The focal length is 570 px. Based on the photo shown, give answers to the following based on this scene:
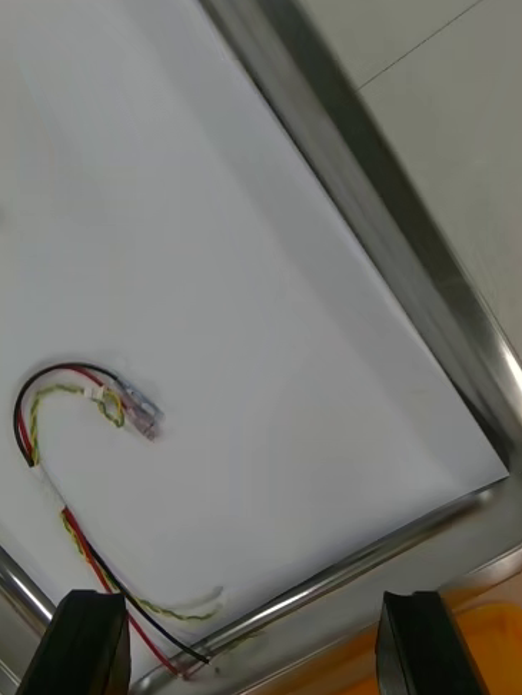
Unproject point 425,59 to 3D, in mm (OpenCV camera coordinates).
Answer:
(60, -105, 202)

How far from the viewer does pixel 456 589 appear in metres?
0.229

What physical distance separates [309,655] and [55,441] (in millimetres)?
142

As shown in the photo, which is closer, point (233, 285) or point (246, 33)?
point (246, 33)

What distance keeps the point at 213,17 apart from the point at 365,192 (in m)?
0.083

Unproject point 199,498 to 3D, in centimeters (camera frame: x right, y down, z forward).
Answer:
(-2.7, 6.7, 25.1)

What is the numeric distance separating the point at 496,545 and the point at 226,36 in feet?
0.724

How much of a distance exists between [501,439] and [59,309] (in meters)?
0.188

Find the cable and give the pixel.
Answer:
(49,484)

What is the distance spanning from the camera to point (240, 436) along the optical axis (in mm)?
242

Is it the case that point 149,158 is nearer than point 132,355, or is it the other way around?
point 149,158

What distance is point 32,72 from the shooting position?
0.204 metres

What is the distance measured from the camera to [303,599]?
0.259 meters

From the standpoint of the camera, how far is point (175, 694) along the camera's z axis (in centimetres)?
26.4

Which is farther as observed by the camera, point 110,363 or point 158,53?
point 110,363

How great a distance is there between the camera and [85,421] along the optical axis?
0.794 ft

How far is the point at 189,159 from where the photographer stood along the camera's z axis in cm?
21.2

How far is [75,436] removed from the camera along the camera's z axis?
0.244 meters
